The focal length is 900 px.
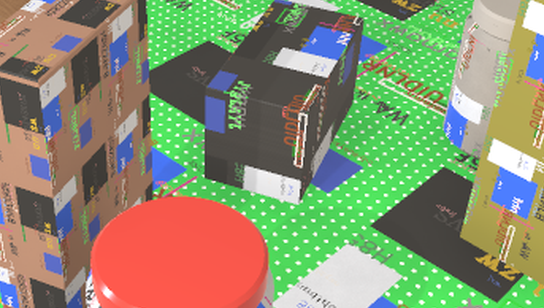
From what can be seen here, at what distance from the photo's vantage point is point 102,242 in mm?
381

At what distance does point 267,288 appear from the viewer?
1.275 feet

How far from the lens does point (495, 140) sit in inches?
19.73

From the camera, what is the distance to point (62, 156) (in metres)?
0.39

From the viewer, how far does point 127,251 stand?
0.38 m

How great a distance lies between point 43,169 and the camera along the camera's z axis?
0.38 meters

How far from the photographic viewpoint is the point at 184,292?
36.1 centimetres

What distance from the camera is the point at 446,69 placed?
2.305ft
